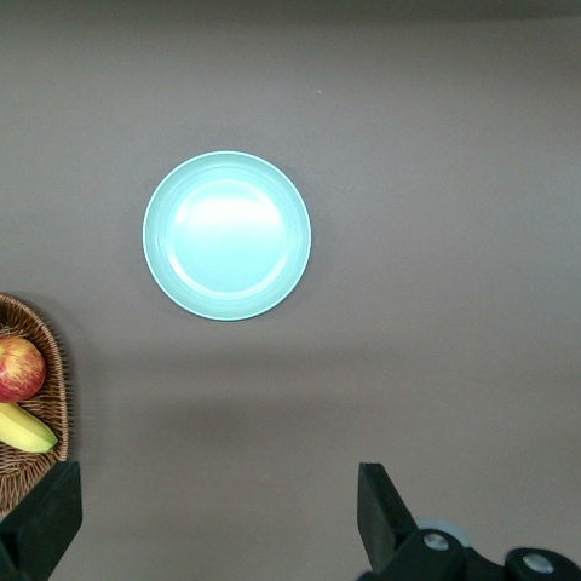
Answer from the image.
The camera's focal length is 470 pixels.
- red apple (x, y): 6,369
